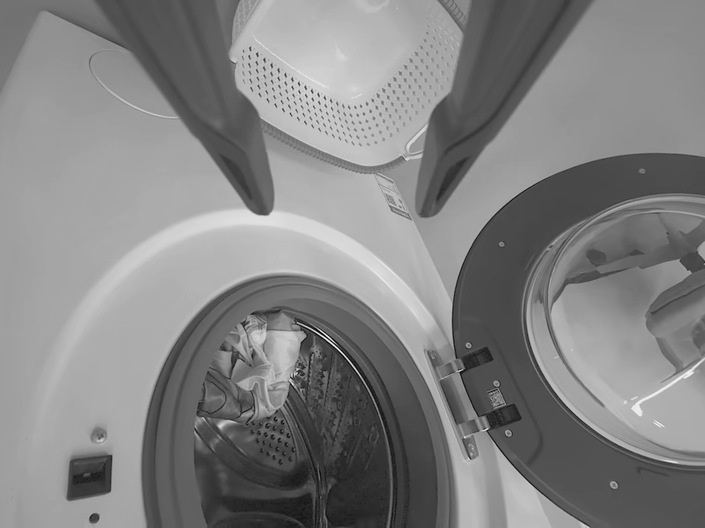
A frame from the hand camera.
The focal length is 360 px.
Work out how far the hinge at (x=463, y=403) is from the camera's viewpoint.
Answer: Around 0.446 m
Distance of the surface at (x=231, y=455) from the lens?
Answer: Around 0.561 m
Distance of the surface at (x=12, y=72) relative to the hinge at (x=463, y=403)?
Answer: Around 0.559 m
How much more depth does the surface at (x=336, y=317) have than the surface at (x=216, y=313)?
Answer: Around 0.138 m
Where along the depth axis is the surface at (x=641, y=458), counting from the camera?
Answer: Around 0.350 m
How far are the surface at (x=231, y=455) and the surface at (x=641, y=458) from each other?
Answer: Around 0.543 m
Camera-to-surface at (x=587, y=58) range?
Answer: Around 0.616 m
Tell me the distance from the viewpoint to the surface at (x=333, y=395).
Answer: Around 0.599 m
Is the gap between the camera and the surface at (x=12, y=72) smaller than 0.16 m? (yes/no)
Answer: No
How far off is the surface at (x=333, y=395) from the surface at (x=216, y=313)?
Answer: Around 0.352 m
